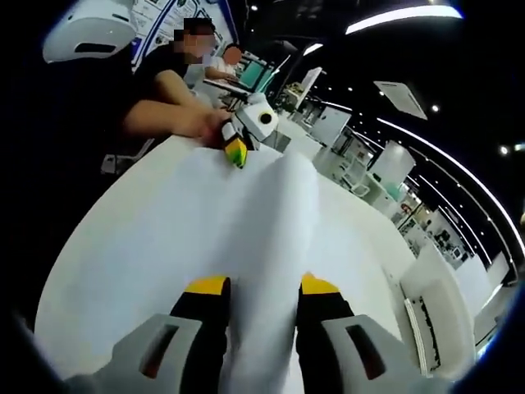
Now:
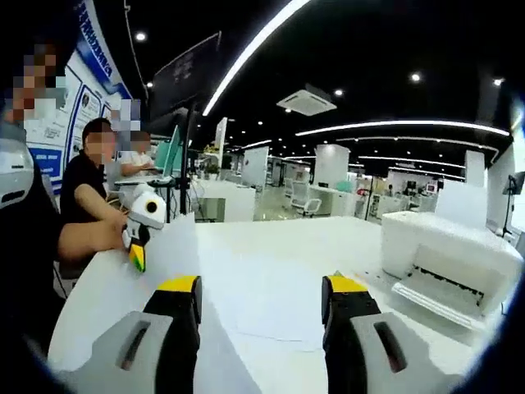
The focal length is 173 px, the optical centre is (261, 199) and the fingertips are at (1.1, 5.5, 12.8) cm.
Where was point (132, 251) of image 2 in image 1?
[234, 144]
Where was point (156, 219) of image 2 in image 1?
[262, 131]
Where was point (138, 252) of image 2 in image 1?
[242, 147]
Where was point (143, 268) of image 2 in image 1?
[242, 163]
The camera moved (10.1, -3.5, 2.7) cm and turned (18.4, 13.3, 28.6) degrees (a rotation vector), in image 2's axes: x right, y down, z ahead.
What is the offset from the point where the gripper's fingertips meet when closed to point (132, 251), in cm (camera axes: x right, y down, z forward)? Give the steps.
In image 1: (234, 144)
Lens distortion: too large to triangulate
Depth ≈ 21.8 cm
Right of the camera ≈ -21.5 cm
Down from the camera ≈ 8.7 cm
From the fingertips = (right, down, depth) − fingertips = (-21.5, 8.7, 21.8) − (1.1, 5.5, 12.8) = (-22.6, 3.2, 9.0) cm
Between the fingers? no
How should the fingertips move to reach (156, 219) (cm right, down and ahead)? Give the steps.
In image 1: (262, 131)
Lens distortion: too large to triangulate
Depth ≈ 28.9 cm
Right of the camera ≈ -20.5 cm
Down from the camera ≈ 3.9 cm
From the fingertips = (right, down, depth) − fingertips = (-20.5, 3.9, 28.9) − (1.1, 5.5, 12.8) = (-21.6, -1.6, 16.1) cm
Between the fingers? no
